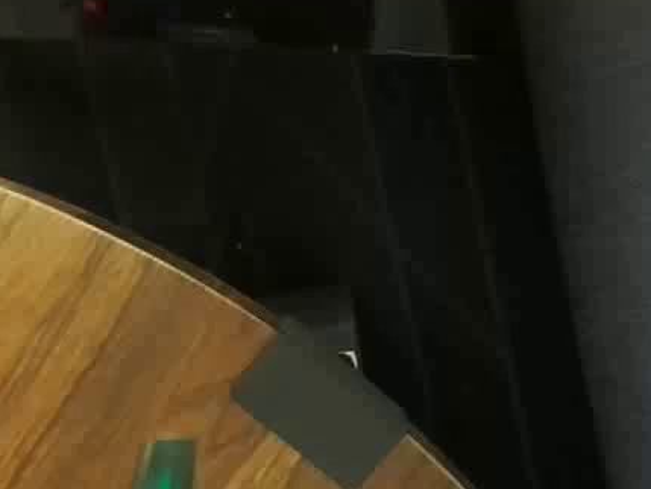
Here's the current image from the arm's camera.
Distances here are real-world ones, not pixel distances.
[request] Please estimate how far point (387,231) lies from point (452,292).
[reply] 0.4 ft
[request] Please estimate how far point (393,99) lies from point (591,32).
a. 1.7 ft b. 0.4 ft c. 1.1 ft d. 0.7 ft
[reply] c.
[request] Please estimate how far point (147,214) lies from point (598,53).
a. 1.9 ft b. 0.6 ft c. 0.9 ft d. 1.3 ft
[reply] a.
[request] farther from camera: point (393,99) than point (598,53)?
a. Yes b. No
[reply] a.
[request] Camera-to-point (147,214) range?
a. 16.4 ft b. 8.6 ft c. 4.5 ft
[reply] c.
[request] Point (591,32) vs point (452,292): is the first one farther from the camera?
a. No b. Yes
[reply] a.
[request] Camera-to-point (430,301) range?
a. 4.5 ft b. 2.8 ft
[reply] a.
